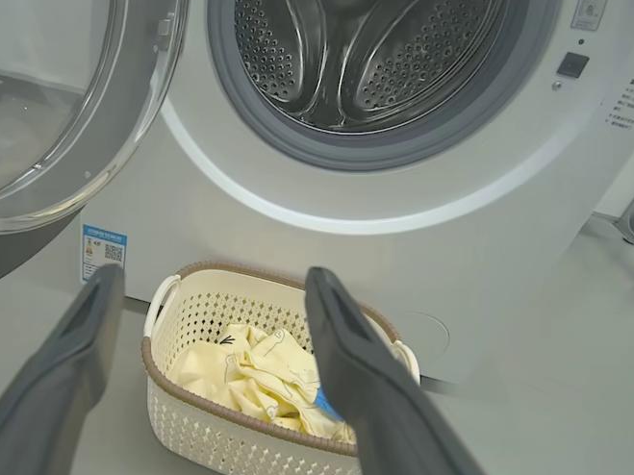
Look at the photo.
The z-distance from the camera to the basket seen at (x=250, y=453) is 0.480 m.
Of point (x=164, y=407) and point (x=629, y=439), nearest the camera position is point (x=164, y=407).
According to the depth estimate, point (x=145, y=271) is 0.646 m from the camera.
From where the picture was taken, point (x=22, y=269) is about 0.676 m away.
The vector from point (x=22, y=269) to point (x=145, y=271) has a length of 0.222 m.
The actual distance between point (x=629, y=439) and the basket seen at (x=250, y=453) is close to 0.629 m.
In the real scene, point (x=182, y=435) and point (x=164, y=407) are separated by 0.041 m, point to point.
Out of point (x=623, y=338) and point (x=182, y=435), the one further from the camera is point (x=623, y=338).
